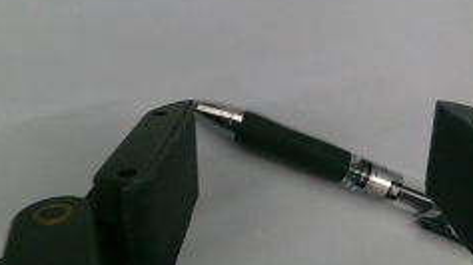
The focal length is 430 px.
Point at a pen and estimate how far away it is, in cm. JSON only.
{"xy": [290, 146], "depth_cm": 14.1}
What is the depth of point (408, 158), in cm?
16.3
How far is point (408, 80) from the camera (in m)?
0.171
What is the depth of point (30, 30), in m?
0.131
